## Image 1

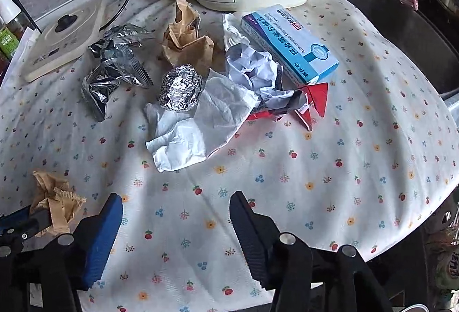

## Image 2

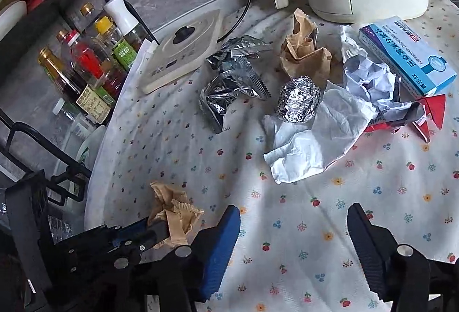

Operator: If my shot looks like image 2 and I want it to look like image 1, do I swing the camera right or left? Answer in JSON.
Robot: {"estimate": "right"}
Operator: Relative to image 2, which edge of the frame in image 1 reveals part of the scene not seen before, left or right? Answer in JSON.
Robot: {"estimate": "right"}
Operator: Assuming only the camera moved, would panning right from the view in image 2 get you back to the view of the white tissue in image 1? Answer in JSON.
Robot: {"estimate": "yes"}
